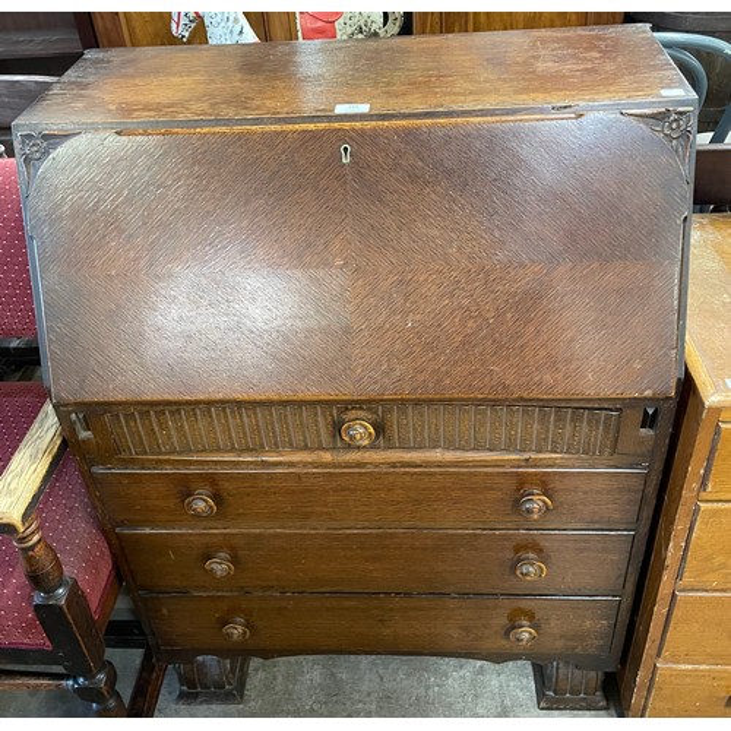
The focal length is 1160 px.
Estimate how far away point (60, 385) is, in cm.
135.4
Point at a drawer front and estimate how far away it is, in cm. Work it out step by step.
Pixel: (376, 500)
Opposite edges: (100, 491), (639, 500)
Size in the image = sqrt((639 - 100)**2 + (500 - 491)**2) = 539 px
Physical size ~ 68.2 cm
Depth = focal length * physical size / size in the image = 1160 * 68.2 / 539 = 146.8 cm
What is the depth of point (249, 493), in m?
1.469
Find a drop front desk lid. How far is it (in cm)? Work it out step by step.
Pixel: (364, 220)
Opposite edges: (31, 231), (686, 208)
Size in the image = sqrt((686 - 31)**2 + (231 - 208)**2) = 655 px
Physical size ~ 74.4 cm
Depth = focal length * physical size / size in the image = 1160 * 74.4 / 655 = 131.8 cm
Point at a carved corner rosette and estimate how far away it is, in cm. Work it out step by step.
Pixel: (670, 130)
Opposite edges: (651, 111), (689, 183)
Size in the image = sqrt((689 - 651)**2 + (183 - 111)**2) = 81 px
Physical size ~ 8.9 cm
Depth = focal length * physical size / size in the image = 1160 * 8.9 / 81 = 127.5 cm
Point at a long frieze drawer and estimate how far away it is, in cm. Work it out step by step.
Pixel: (361, 429)
Opposite edges: (76, 429), (651, 429)
Size in the image = 651 - 76 = 575 px
Physical size ~ 69.0 cm
Depth = focal length * physical size / size in the image = 1160 * 69.0 / 575 = 139.2 cm
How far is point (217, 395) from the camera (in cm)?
134.0
